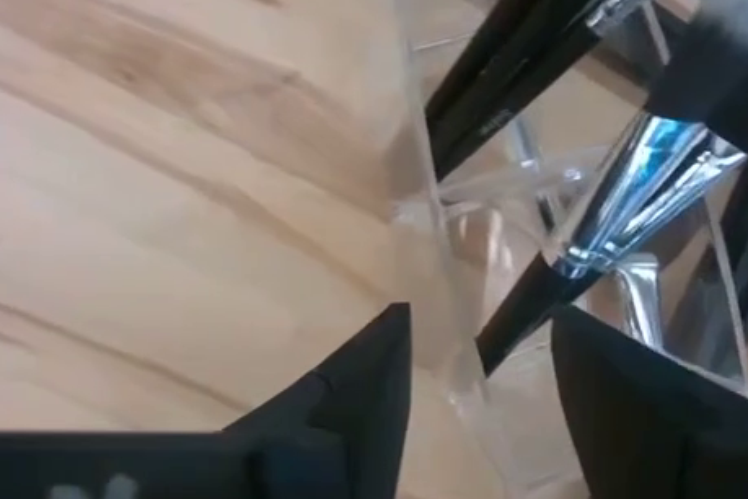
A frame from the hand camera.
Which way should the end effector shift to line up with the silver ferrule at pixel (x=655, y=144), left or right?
right
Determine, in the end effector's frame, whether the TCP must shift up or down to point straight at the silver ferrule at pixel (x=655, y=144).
up
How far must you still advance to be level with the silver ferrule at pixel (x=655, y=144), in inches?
0.8 in
